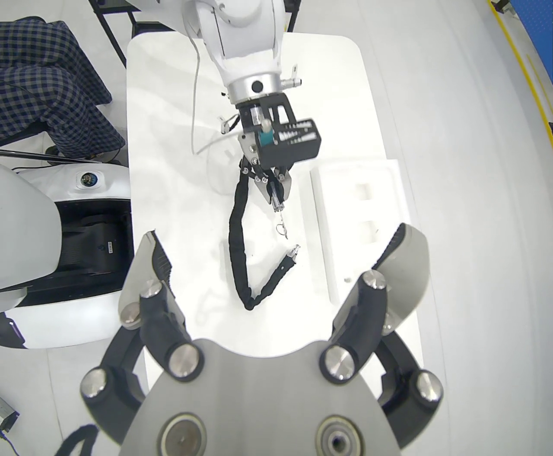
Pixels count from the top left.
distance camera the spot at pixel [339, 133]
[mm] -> 493 millimeters.
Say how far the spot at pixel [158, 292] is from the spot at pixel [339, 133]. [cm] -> 52.3 centimeters.
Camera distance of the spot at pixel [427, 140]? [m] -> 1.295 meters.
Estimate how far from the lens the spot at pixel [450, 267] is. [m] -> 1.210 meters.
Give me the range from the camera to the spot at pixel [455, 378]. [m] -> 1.112 meters.
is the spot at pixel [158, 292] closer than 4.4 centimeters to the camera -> Nope.
